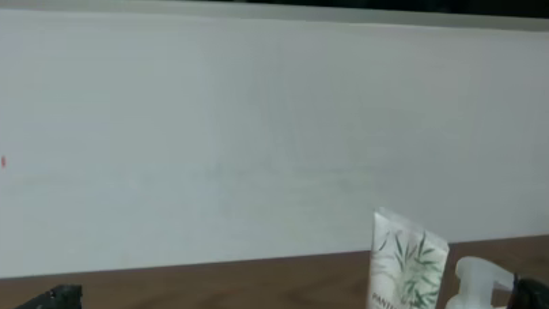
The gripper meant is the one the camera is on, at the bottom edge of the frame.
fingertips to the tube @ (409,251), forward component along the gripper's axis only?
(1) 12.1 centimetres
(2) 19.5 centimetres
-> (2)
So is the tube @ (409,251) left of the fingers, or right of them?
(1) left
(2) right
-> (2)
